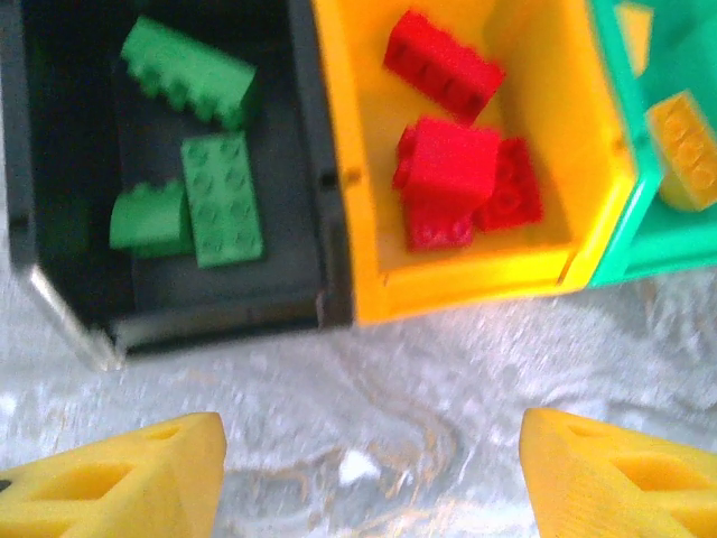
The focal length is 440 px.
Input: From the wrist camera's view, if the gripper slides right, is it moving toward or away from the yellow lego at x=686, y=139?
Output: toward
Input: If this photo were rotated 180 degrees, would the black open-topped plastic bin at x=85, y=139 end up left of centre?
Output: no
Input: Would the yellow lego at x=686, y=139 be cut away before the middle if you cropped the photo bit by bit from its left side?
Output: no
